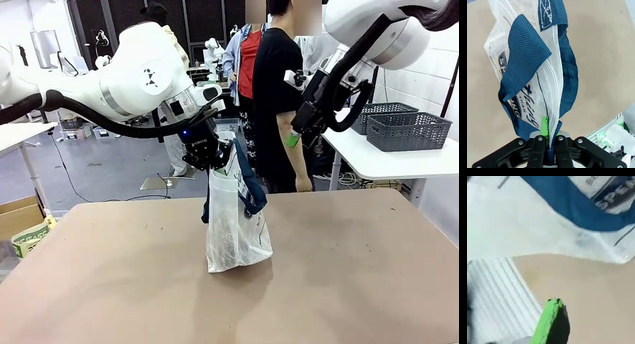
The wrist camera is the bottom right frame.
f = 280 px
The distance from the camera to the spot at [561, 211] is 29.3 cm.
The distance separating the spot at [581, 297] and the spot at [567, 180] is roughly 28.2 cm.
Looking through the camera, the spot at [567, 180] is about 27.1 cm away.
The camera's distance to the spot at [634, 220] comes out to 30.4 cm.
The spot at [526, 330] and the spot at [561, 211] are 54.9 cm apart.
Comparing the spot at [492, 324] with the spot at [571, 183], the object at greater depth is the spot at [492, 324].
The 3D distance between the spot at [634, 220] and the spot at [492, 324] comes to 66.4 cm.
